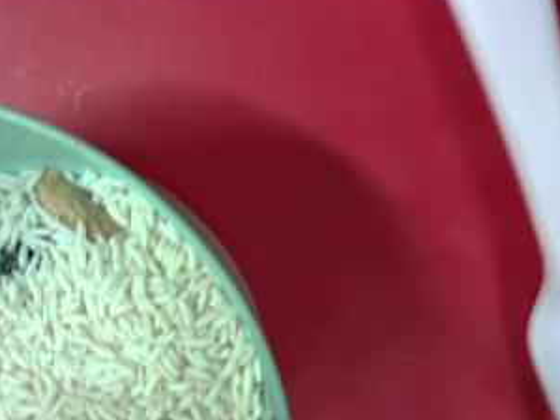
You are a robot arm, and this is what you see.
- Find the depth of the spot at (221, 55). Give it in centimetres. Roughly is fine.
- 13 centimetres.
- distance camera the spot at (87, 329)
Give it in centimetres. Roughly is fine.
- I'd estimate 14 centimetres.
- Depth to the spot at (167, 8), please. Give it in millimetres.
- 133 millimetres from the camera.
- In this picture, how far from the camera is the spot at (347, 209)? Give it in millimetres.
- 133 millimetres.
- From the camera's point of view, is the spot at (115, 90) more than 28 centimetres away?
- no
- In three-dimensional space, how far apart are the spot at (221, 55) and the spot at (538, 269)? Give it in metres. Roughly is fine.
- 0.08 metres or so.
